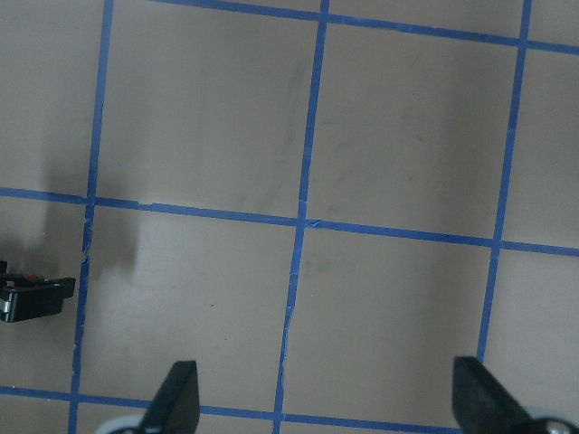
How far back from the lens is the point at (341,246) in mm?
495 millimeters

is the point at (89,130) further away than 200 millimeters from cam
Yep

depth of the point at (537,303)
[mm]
507 millimeters

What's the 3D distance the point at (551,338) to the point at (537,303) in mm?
48 millimeters

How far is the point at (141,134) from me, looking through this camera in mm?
479 millimeters

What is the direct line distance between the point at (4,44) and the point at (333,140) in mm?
386 millimeters

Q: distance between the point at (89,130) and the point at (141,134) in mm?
59 millimeters

